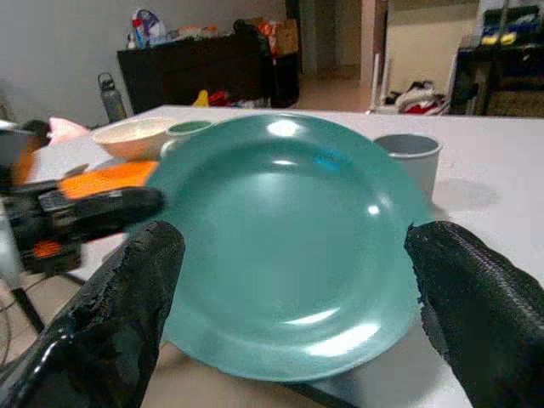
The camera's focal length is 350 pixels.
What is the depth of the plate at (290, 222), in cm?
26.5
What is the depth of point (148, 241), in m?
0.084
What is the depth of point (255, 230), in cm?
26.7
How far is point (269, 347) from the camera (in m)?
0.217
